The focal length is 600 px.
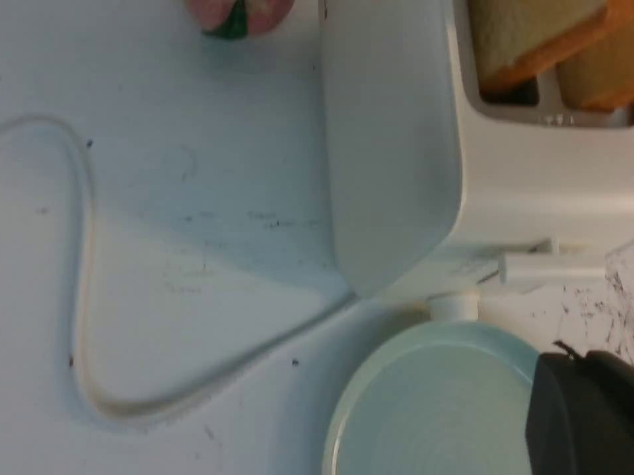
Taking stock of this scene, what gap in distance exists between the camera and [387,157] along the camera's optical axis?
306mm

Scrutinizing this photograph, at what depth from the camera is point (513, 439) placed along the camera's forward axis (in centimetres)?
38.9

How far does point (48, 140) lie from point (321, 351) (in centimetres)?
20.7

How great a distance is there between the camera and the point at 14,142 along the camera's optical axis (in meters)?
0.36

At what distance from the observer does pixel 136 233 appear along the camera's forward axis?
36.2 cm

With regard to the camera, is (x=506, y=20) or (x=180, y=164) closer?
(x=506, y=20)

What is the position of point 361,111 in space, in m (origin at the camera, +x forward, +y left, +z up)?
(0.344, -0.026, 0.073)

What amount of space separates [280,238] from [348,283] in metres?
0.06

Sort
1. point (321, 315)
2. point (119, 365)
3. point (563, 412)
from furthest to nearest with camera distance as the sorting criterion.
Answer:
1. point (321, 315)
2. point (119, 365)
3. point (563, 412)

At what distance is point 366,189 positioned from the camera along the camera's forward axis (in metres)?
0.33

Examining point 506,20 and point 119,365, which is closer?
point 506,20

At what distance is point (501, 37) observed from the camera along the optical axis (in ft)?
0.86

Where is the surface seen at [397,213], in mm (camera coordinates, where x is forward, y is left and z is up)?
(296, -40, 12)

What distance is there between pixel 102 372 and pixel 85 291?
47 mm

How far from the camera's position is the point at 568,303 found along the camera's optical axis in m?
0.44

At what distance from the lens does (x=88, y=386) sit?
0.33 m

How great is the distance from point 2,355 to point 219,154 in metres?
0.17

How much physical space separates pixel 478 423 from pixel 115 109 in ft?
1.00

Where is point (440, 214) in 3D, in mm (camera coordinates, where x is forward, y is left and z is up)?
(255, -53, 10)

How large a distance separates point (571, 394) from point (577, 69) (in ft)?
0.71

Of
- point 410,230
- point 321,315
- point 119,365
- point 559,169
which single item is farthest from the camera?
point 321,315

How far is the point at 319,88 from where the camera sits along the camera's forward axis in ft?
1.41
